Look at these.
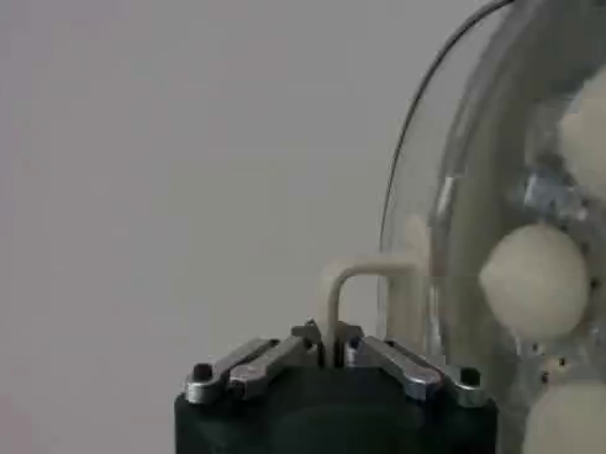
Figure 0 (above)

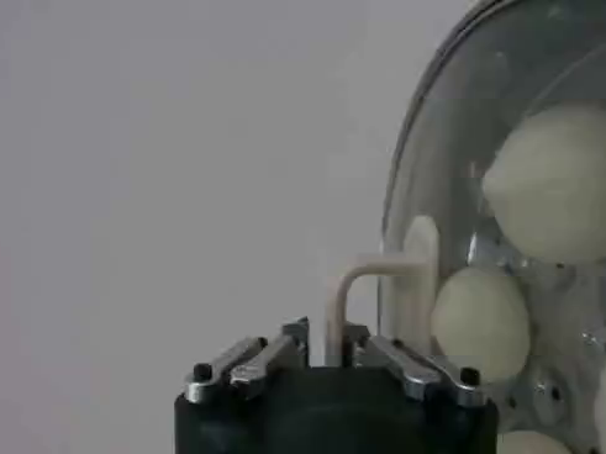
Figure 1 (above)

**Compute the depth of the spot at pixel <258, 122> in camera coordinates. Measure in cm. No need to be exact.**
About 45 centimetres.

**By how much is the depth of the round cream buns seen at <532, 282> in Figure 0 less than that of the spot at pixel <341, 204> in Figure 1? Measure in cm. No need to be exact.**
23 centimetres.

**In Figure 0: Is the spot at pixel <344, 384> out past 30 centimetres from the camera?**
No.

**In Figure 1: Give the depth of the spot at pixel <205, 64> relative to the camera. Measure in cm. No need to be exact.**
About 43 centimetres.

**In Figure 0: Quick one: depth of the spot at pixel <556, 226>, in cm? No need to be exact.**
About 27 centimetres.

